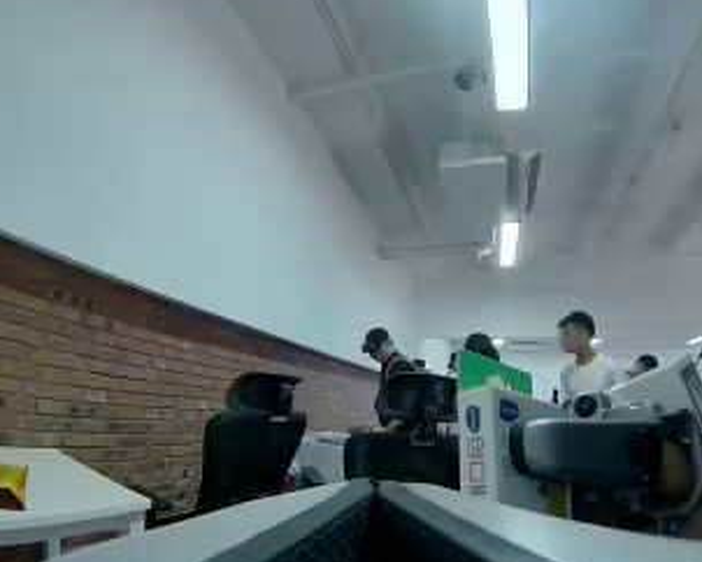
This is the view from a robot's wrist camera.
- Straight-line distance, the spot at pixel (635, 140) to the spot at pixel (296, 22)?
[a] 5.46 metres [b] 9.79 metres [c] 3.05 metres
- c
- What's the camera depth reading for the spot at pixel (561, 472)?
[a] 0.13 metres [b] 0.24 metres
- a
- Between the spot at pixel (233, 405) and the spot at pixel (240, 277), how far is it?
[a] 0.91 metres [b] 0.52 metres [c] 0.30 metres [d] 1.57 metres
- a
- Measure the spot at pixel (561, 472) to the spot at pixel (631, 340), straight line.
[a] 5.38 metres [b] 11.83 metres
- a
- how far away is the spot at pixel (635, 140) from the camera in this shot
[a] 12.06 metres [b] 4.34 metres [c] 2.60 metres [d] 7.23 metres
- c
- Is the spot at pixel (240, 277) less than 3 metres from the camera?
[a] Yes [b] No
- a
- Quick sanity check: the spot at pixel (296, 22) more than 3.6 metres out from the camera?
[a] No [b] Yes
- a
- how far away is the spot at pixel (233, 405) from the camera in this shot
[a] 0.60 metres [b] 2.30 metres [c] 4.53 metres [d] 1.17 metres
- d
